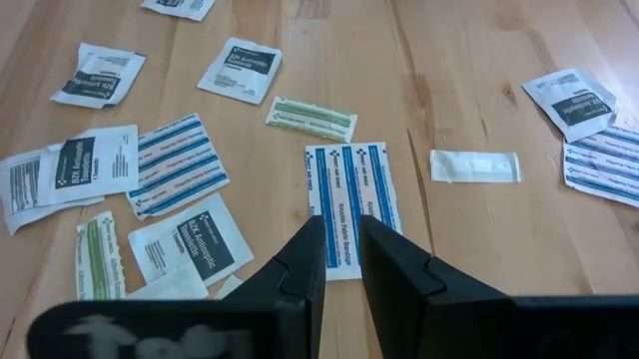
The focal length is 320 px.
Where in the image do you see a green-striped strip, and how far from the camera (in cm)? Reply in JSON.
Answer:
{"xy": [312, 118], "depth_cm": 22.8}

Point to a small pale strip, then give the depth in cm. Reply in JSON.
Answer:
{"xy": [475, 166], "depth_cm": 21.4}

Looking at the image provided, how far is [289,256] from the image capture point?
0.245 ft

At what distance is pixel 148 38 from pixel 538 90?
0.307 m

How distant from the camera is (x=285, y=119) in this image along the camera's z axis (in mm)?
228

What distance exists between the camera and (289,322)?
4.3 centimetres

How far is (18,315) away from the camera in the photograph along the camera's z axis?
168mm

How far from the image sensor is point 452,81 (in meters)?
0.247

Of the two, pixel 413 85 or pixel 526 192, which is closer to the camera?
pixel 526 192

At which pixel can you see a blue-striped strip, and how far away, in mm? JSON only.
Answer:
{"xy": [343, 203], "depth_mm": 200}

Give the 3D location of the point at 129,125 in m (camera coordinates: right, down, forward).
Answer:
(-0.130, -0.036, 0.223)

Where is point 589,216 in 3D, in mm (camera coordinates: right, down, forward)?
(169, 25, 200)

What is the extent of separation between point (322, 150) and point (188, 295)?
11.8cm

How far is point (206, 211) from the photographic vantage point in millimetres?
195

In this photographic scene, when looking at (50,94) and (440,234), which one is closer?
(440,234)

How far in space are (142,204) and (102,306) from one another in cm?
18.3

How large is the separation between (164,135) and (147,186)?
3.9cm

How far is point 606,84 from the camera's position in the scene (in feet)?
0.818

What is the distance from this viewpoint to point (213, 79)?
24.2cm

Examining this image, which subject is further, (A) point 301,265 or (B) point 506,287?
(B) point 506,287
